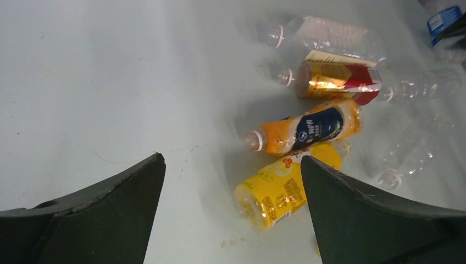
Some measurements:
[request] On which side of the gripper's jaws does the yellow bottle @ (280, 190) appear in the photo, left or right?
1: left 2: right
[reply] 2
[request] Of the gold-and-red bottle @ (336, 80) and the dark-blue label, which would the gripper's fingertips have to travel a shorter distance to reach?
1: the dark-blue label 2: the gold-and-red bottle
[reply] 1
